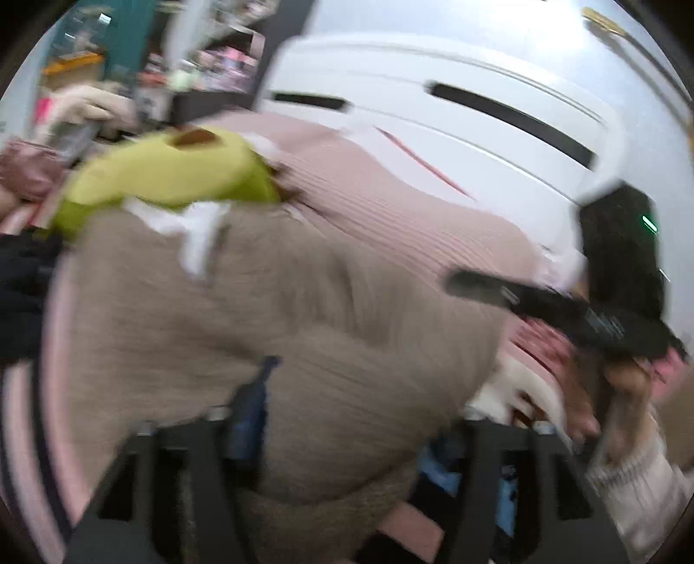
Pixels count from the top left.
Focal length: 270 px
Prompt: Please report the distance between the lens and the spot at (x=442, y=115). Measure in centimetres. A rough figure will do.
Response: I'd say 62 cm.

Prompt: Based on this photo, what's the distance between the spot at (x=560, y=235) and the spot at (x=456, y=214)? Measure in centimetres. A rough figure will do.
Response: Approximately 34 cm.

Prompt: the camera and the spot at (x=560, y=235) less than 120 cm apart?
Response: Yep.

